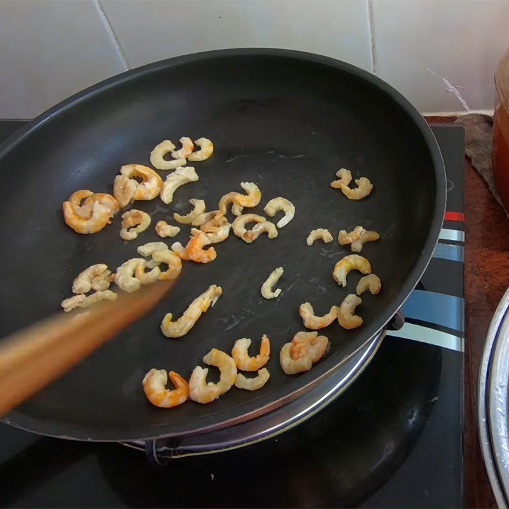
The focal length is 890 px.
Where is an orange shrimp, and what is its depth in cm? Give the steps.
Pixel: (161, 390)
Opposite edges: (143, 380), (188, 397)
Size in pixels = √((188 - 143)² + (397 - 380)²) = 48 px
Actual size ≈ 2.8 cm
Distance = focal length · actual size / size in pixels = 890 · 2.8 / 48 = 51.9 cm
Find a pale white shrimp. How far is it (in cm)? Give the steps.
Pixel: (190, 313)
Opposite edges: (165, 335), (221, 287)
Size in pixels = √((221 - 165)² + (335 - 287)²) = 74 px
Actual size ≈ 4.6 cm
Distance = focal length · actual size / size in pixels = 890 · 4.6 / 74 = 55.3 cm
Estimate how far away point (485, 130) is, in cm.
65.9
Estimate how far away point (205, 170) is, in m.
0.646
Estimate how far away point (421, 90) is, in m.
0.688
